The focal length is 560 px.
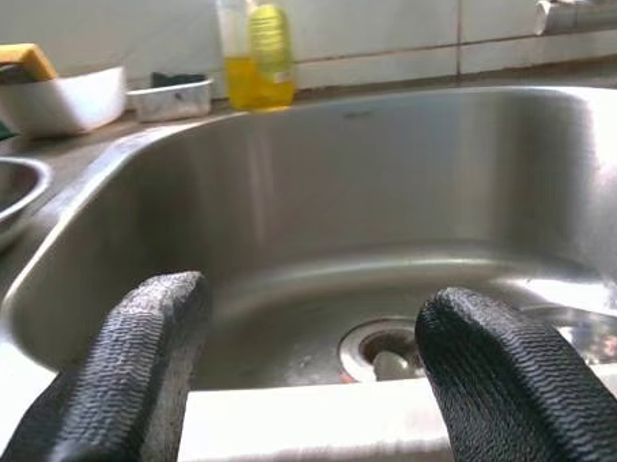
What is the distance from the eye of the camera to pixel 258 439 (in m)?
0.131

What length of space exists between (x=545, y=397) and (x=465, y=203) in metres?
0.525

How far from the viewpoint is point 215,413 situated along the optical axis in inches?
5.47

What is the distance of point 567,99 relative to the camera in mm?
504

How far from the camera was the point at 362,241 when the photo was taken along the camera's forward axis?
0.589 m

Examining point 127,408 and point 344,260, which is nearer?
point 127,408

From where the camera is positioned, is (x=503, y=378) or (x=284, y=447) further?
(x=284, y=447)

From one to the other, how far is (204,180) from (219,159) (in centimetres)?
2.6

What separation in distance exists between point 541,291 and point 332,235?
0.209m

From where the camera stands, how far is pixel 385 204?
57.8 cm

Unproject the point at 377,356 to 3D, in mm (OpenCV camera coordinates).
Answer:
(56, 104, 459)

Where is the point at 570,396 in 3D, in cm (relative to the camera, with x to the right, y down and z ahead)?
(3.0, 1.9, 6.5)

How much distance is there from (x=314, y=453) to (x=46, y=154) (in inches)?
15.81

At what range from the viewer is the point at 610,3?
1.592 ft

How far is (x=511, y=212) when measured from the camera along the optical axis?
55.7 cm

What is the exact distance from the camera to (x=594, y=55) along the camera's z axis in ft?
1.972

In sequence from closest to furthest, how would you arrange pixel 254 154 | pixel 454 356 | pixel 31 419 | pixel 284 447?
1. pixel 31 419
2. pixel 454 356
3. pixel 284 447
4. pixel 254 154

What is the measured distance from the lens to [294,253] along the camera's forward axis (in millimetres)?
577

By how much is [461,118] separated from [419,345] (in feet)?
1.563

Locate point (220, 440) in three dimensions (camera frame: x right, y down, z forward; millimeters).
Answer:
(-21, 51, 130)

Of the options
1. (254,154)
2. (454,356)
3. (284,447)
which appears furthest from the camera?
(254,154)

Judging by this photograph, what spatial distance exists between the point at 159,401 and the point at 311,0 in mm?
558

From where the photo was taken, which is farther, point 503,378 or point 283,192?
point 283,192
